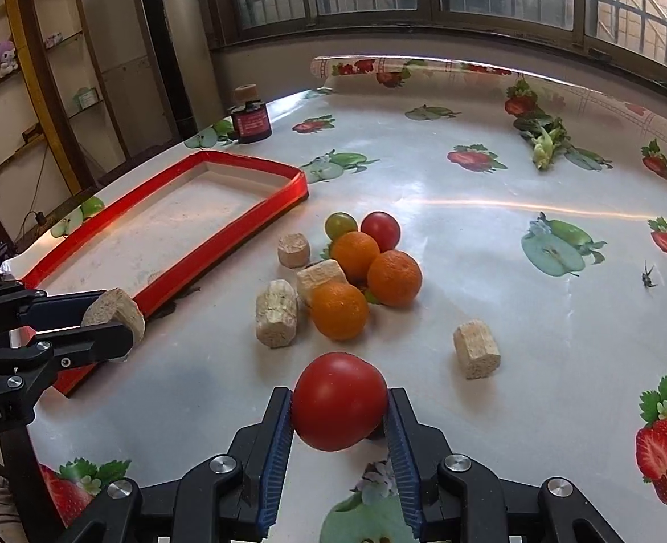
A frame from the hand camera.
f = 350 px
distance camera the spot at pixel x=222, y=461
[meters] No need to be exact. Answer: 0.07 meters.
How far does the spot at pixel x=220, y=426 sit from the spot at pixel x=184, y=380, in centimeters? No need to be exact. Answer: 5 centimeters.
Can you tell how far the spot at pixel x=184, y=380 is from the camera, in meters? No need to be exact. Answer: 0.21 meters.
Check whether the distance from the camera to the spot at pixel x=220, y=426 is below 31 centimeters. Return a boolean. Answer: True
